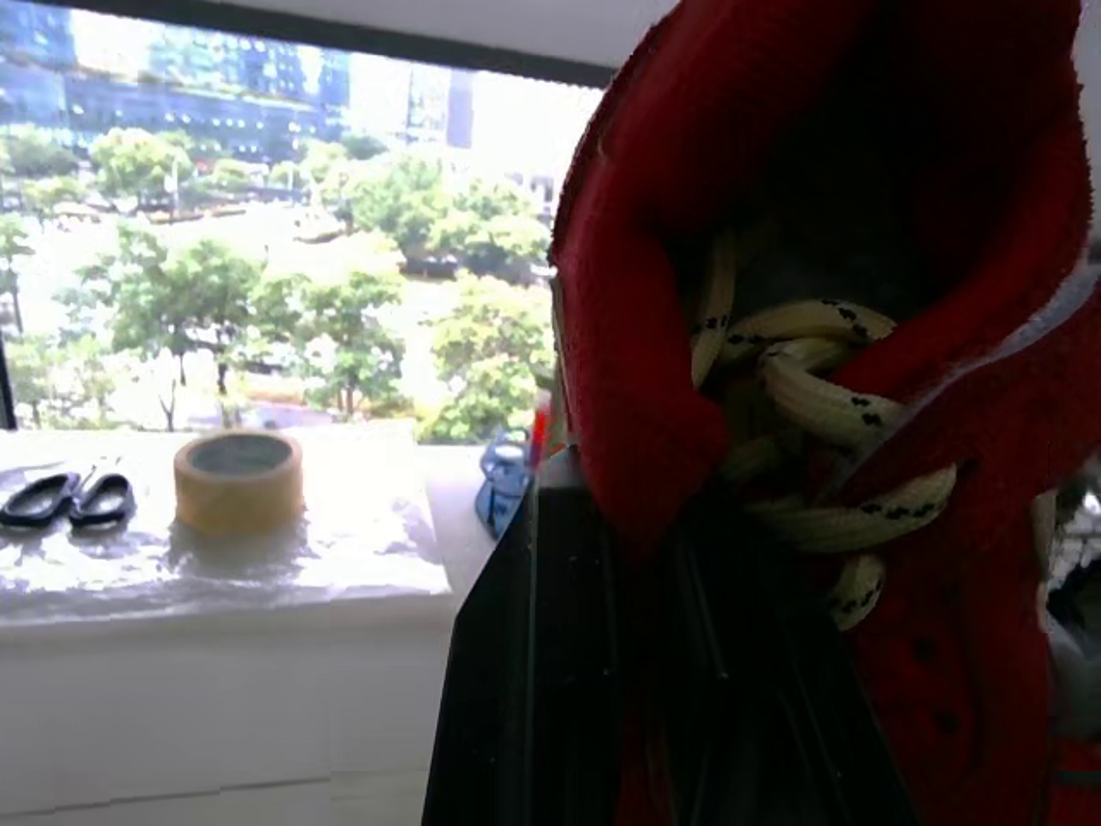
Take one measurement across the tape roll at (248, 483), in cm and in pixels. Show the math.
True size: about 9.4 cm
Edge pixels: (176, 483), (301, 483)
Apparent size = 301 - 176 = 125 px
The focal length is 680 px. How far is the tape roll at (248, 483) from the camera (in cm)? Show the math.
Distance from the camera = focal length * true size / apparent size = 680 * 9.4 / 125 = 51.1 cm
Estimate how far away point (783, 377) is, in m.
0.070
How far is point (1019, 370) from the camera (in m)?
0.065
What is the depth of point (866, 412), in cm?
6.6
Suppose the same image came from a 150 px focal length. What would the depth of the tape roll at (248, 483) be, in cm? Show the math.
Distance from the camera = focal length * true size / apparent size = 150 * 9.4 / 125 = 11.3 cm
